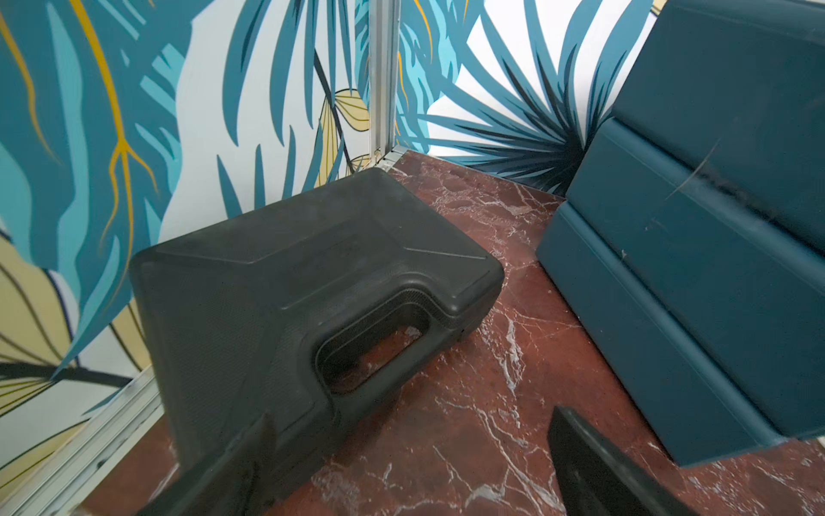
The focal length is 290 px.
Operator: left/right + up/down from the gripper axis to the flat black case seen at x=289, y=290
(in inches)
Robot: left: 3.3 in; down: 0.9 in
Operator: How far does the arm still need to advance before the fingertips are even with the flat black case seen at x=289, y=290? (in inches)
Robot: 4.2 in
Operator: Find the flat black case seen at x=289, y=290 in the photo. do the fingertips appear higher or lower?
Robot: lower
